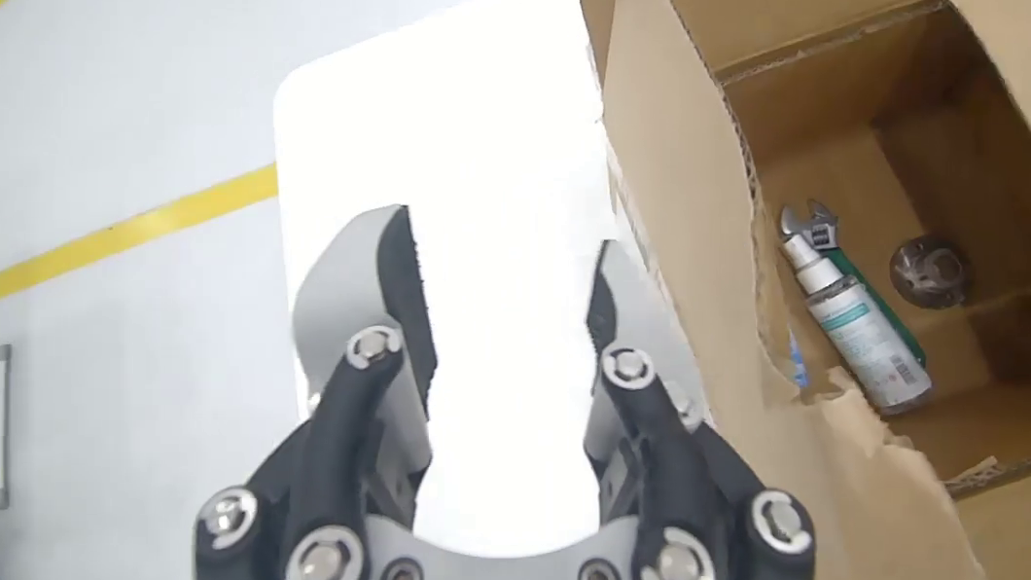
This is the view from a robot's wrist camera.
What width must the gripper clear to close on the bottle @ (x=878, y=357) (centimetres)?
3.8 centimetres

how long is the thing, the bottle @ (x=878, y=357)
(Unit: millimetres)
143 millimetres

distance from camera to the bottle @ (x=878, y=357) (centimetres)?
31.4 centimetres

